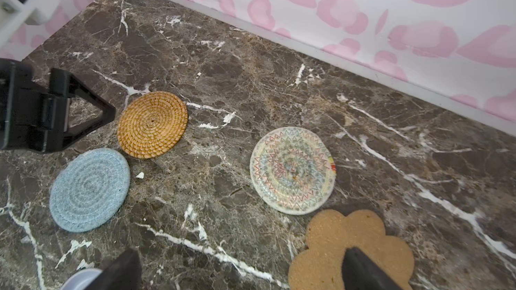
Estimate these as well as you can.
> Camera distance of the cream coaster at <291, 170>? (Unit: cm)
The cream coaster at <291, 170> sits about 29.1 centimetres away.
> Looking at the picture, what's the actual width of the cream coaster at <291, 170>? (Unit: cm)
About 10.3 centimetres, judging by the image.
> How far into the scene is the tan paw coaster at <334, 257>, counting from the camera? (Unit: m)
About 0.244 metres from the camera.
